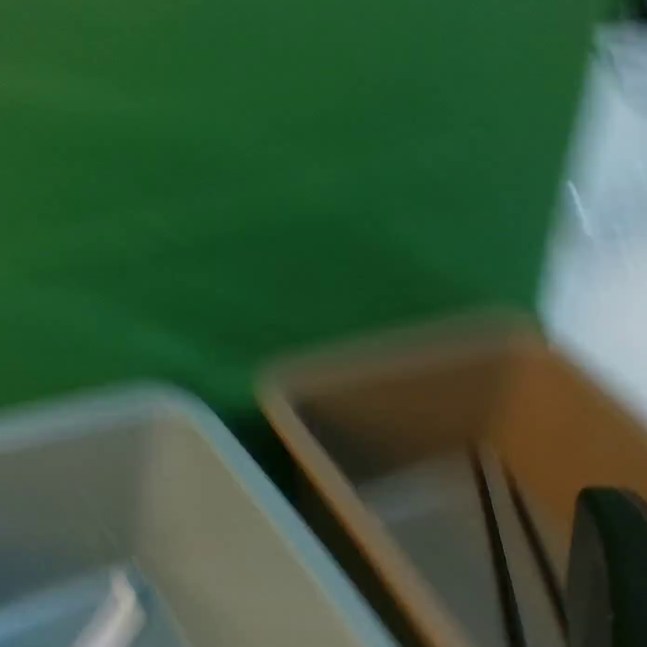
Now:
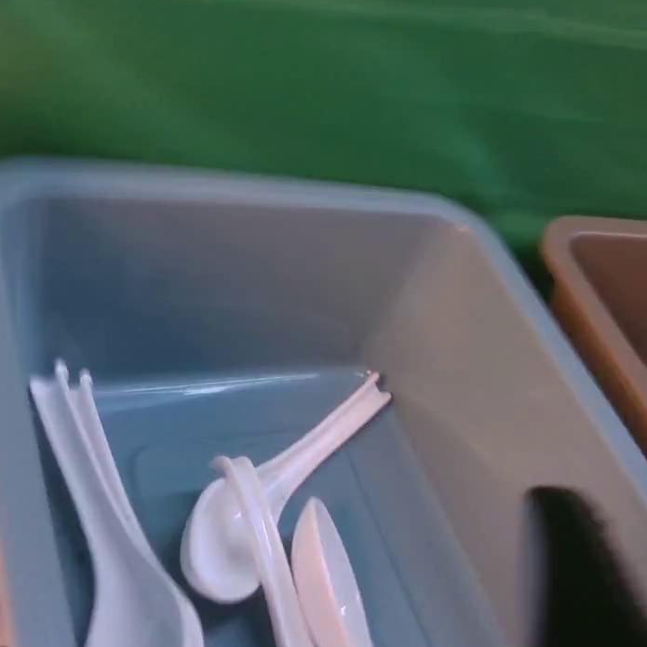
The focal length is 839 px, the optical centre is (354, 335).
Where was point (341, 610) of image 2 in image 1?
out of view
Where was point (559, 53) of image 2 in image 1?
[208, 255]
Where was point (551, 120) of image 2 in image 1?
[227, 307]
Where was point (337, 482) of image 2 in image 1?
out of view
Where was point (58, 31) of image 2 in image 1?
out of view
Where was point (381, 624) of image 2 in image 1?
out of view
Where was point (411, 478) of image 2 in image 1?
out of view
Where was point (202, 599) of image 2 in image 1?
out of view
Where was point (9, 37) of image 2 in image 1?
out of view
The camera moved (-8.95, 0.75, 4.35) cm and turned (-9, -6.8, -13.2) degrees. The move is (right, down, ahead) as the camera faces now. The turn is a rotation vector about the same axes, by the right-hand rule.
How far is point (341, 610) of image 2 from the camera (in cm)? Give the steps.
In image 1: out of view, so can't triangulate
Depth by eye ~ 30.0 cm
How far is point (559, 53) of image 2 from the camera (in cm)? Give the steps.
In image 1: (208, 255)
Lens distortion: small
With the camera's turn undone = (208, 255) rotated by (9, 6.8, 13.2) degrees = (343, 101)
Disparity in x = 343 - 559 = -216 px
Pixels from centre = 343 - 354 = -11 px
Depth = (focal length * move right - pixels from centre * move ahead) / disparity = (839 * (-8.95) - (-11) * 4.35) / (-216) = (-7509.05 - (-47.85)) / (-216) = -7461.2 / (-216) = 34.5 cm
